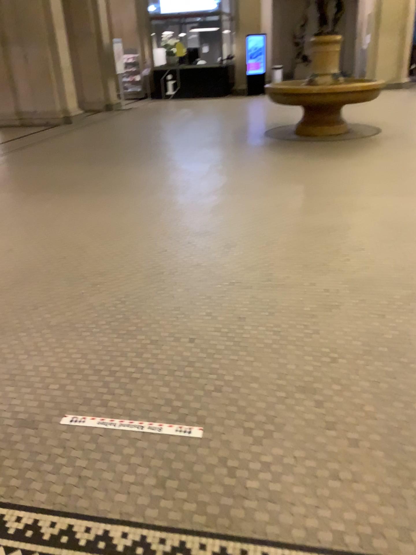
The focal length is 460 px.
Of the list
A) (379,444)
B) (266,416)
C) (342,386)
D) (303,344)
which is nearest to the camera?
(379,444)

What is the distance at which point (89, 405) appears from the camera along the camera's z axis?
196cm

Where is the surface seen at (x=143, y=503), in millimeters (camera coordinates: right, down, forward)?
(-214, 772, 1520)

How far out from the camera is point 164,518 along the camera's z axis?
4.80 ft

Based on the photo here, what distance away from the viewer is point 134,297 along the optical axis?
283cm

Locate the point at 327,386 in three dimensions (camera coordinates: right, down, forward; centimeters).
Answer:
(53, 50, 200)

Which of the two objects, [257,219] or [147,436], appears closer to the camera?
[147,436]

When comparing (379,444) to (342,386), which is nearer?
(379,444)

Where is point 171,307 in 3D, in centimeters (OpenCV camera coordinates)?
(-21, 21, 269)

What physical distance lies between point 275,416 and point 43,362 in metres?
1.17

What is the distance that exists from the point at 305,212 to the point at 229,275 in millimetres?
1414

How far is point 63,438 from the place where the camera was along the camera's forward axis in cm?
179

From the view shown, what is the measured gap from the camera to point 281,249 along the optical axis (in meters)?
3.39

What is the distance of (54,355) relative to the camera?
2.31m

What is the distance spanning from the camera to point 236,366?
2.16m

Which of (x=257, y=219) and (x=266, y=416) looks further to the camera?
(x=257, y=219)

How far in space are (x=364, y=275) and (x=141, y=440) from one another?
1828 mm

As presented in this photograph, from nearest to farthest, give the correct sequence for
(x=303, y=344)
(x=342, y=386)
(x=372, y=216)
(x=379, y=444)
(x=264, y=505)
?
(x=264, y=505) < (x=379, y=444) < (x=342, y=386) < (x=303, y=344) < (x=372, y=216)

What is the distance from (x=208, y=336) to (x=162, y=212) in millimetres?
2135

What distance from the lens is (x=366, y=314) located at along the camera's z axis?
98.4 inches

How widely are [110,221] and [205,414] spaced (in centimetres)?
265

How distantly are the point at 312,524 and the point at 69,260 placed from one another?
2.57m

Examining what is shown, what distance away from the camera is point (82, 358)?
2277mm
